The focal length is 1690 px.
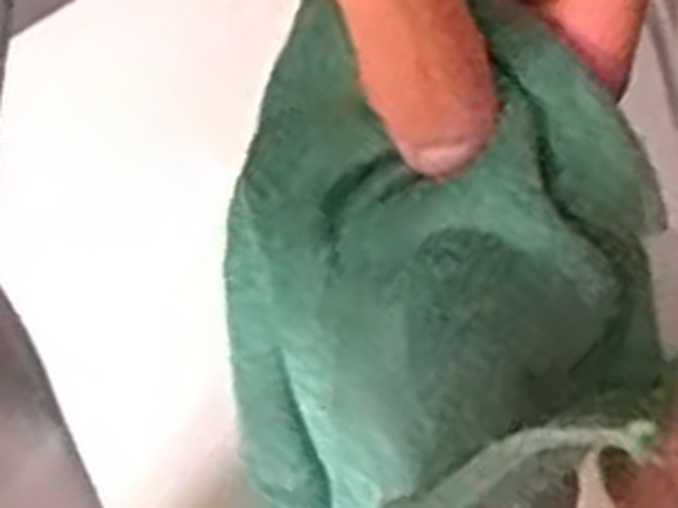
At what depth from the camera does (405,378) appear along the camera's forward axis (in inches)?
12.04

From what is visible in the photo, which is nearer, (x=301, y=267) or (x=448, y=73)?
(x=448, y=73)

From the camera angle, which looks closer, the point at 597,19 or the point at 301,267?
the point at 597,19

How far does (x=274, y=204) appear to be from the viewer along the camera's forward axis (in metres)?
0.319

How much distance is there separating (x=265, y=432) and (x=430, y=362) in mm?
152

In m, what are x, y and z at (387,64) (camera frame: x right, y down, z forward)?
(0.008, -0.031, 0.275)

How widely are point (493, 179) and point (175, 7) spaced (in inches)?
40.30

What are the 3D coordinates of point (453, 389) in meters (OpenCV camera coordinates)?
(0.020, 0.023, 0.294)

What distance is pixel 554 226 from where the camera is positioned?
11.12 inches

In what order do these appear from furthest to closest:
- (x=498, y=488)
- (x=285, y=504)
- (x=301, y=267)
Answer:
(x=285, y=504), (x=301, y=267), (x=498, y=488)

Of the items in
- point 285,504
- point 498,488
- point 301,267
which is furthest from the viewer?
point 285,504

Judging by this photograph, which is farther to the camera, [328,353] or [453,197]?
[328,353]

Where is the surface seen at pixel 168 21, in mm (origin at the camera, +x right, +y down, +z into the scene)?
(-129, -176, 1280)

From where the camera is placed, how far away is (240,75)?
4.211 feet

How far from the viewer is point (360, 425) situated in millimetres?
339

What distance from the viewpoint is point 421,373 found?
11.74 inches

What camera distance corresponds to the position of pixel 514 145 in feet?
0.922

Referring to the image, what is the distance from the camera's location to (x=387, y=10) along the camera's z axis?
0.270m

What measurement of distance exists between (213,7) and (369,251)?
39.39 inches

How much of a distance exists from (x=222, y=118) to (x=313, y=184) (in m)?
0.983

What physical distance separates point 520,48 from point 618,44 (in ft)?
0.054

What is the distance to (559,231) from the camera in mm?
283

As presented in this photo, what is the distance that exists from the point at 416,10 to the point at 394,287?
0.053 meters
